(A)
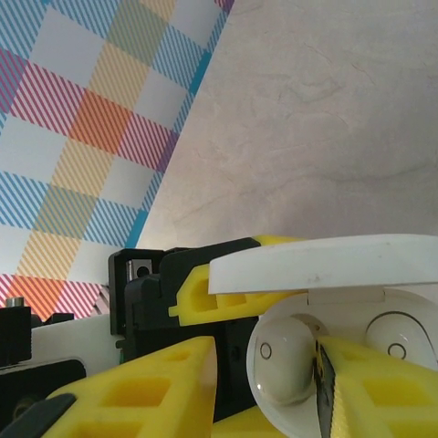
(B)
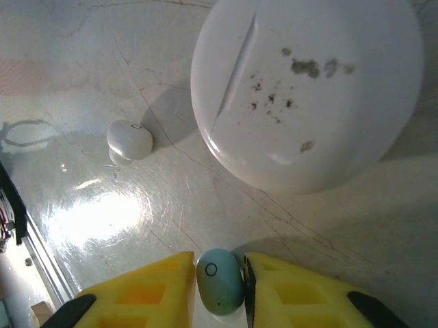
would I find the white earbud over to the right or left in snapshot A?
right
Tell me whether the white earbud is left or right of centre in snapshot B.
left
